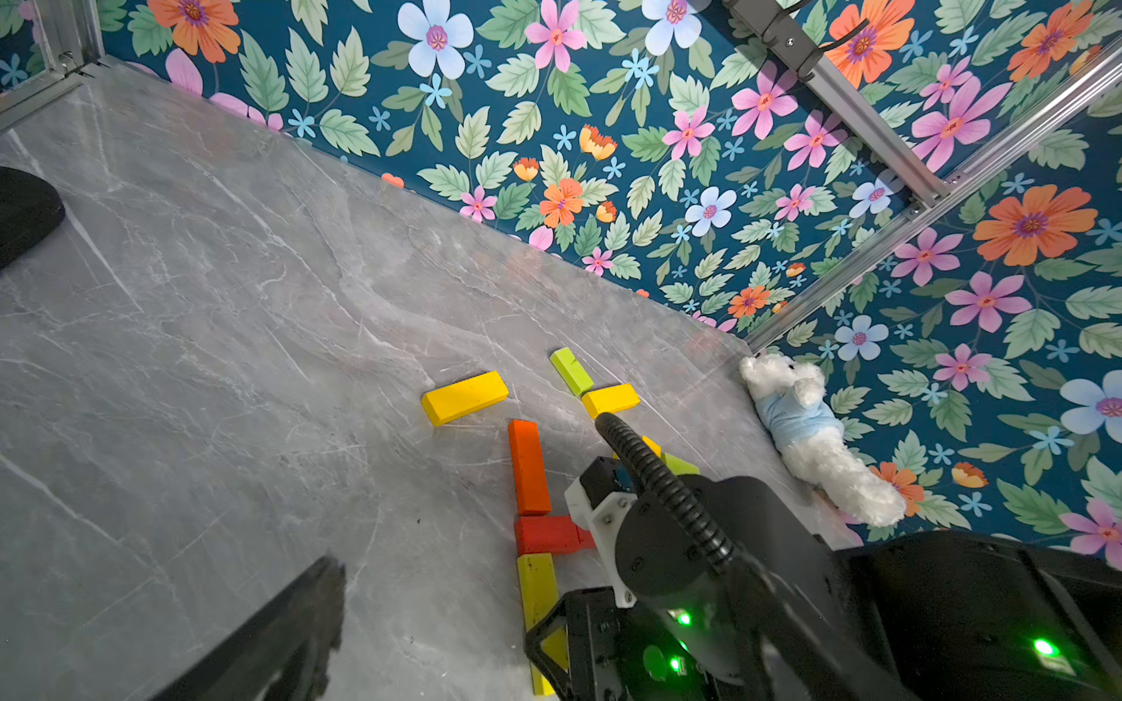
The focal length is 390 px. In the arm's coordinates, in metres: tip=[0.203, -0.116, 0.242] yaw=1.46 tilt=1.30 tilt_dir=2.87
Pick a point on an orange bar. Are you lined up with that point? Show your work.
Orange bar: pixel (532, 490)
Where the gripper would land, going straight down: (346, 696)
Offset right in the image ~ 0.115 m
Offset up in the image ~ 0.147 m
Image right, in the arm's axes = (cos(yaw), sin(yaw)) = (cos(1.46), sin(1.46)) = (0.111, 0.994)
Image up, in the arm's axes = (-sin(yaw), cos(yaw)) = (-0.994, 0.111)
Move = offset right * image right + offset up * image up = 0.115 * (0.111, 0.994) + 0.147 * (-0.994, 0.111) = (-0.133, 0.131) m
Target = tip + move = (0.203, -0.116) + (-0.133, 0.131) = (0.070, 0.015) m
Distance to move = sqrt((-0.133)**2 + 0.131**2) = 0.187 m
Lined up (within 0.02 m)? 0.187 >= 0.02, so no
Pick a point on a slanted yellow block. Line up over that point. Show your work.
Slanted yellow block: pixel (617, 398)
Where the gripper would land, going straight down: (346, 696)
Offset right in the image ~ 0.239 m
Offset up in the image ~ 0.300 m
Image right, in the arm's axes = (cos(yaw), sin(yaw)) = (cos(1.46), sin(1.46)) = (0.111, 0.994)
Image up, in the arm's axes = (-sin(yaw), cos(yaw)) = (-0.994, 0.111)
Move = offset right * image right + offset up * image up = 0.239 * (0.111, 0.994) + 0.300 * (-0.994, 0.111) = (-0.272, 0.271) m
Target = tip + move = (0.203, -0.116) + (-0.272, 0.271) = (-0.069, 0.155) m
Distance to move = sqrt((-0.272)**2 + 0.271**2) = 0.384 m
Lined up already (within 0.02 m)? 0.384 >= 0.02, so no
